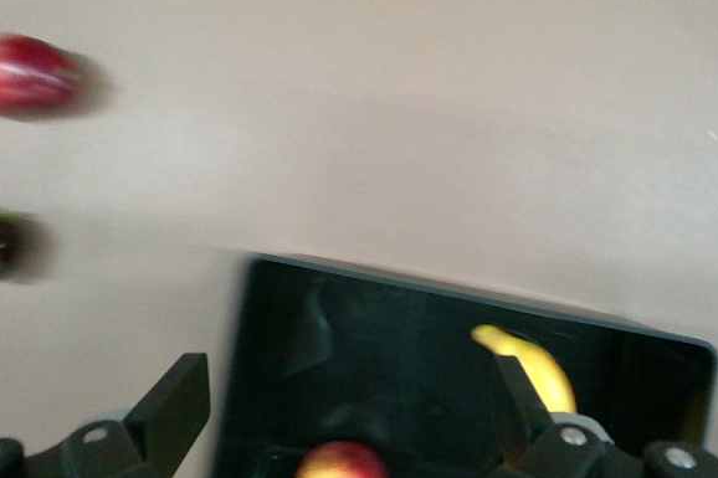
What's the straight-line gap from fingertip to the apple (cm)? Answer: 24.4 centimeters.
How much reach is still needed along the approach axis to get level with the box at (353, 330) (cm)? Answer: 24.7 centimeters.
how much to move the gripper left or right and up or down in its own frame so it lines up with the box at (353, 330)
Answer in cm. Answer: Left by 1.4 centimeters / down by 7.4 centimeters.
